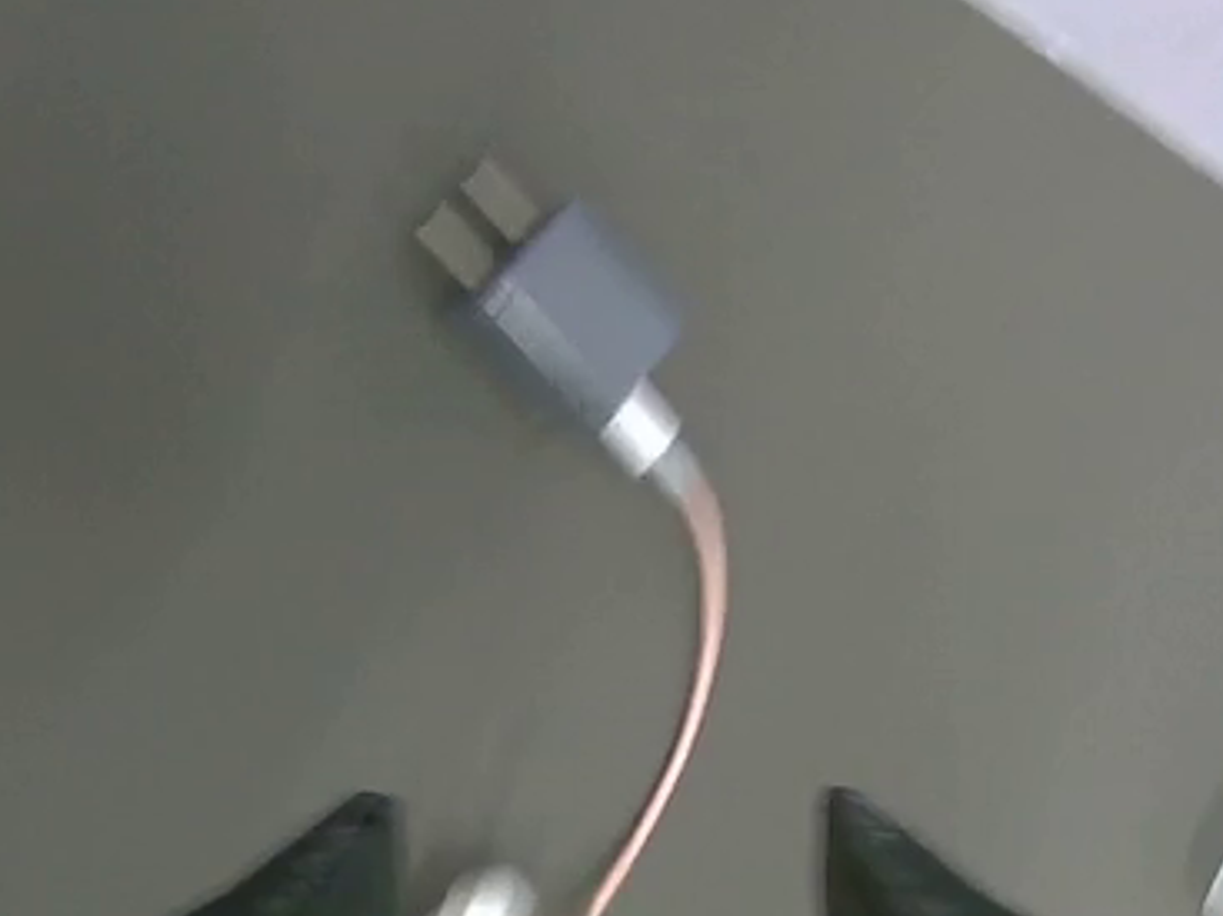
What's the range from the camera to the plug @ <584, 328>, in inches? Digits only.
10
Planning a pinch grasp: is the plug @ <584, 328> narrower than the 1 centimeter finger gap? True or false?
false
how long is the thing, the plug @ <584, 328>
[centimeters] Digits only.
7
